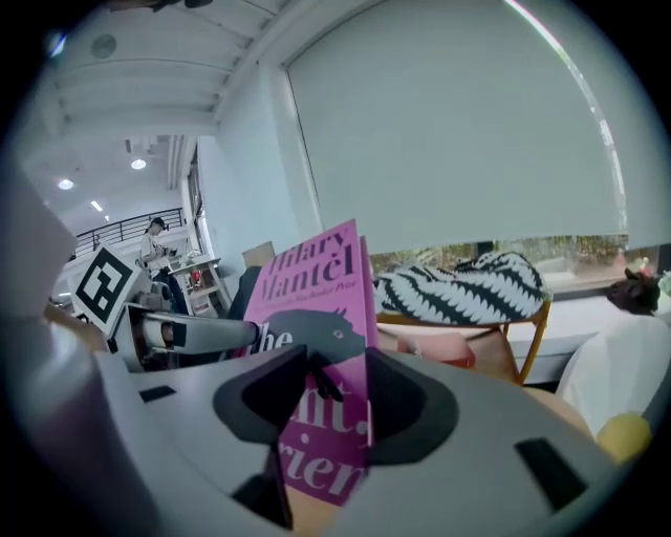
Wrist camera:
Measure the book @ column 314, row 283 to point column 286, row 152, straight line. Approximately 1.079m.
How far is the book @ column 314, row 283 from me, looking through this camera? It's roughly 0.134m from the lens.
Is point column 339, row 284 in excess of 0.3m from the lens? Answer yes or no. No
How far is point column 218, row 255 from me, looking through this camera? Roughly 2.091m from the viewpoint.
